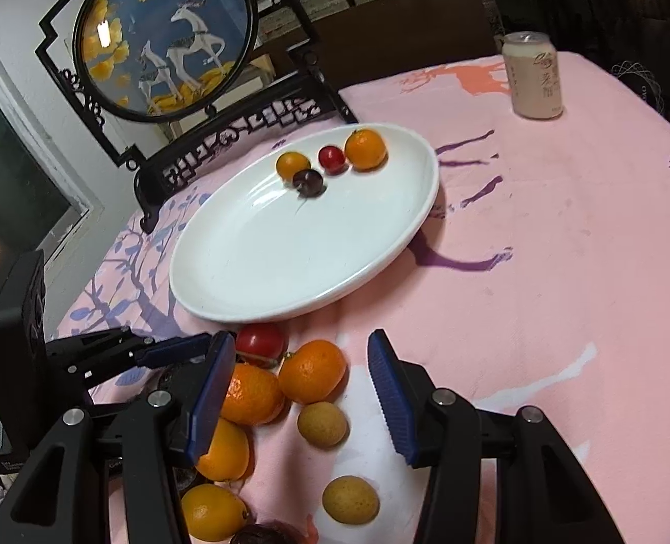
Measured point to point, the black-framed round deer screen seen at (x=165, y=33) and the pink drink can seen at (x=535, y=76) are 486 mm apart.
Out of the black-framed round deer screen seen at (x=165, y=33) and the pink drink can seen at (x=535, y=76), closest to the camera is the pink drink can.
From the camera's viewpoint, the closer of the plate seen at (x=257, y=272) and the spot at (x=414, y=399) is the spot at (x=414, y=399).
Between the spot at (x=37, y=257) and the spot at (x=129, y=173), the lens is nearest to the spot at (x=37, y=257).
The spot at (x=301, y=506) is at a depth of 131 mm.
The depth of the spot at (x=463, y=449) is 61 mm.
The scene depth at the spot at (x=81, y=53) is 277 mm.
From where the picture was taken, the spot at (x=457, y=386) is about 147 mm away.
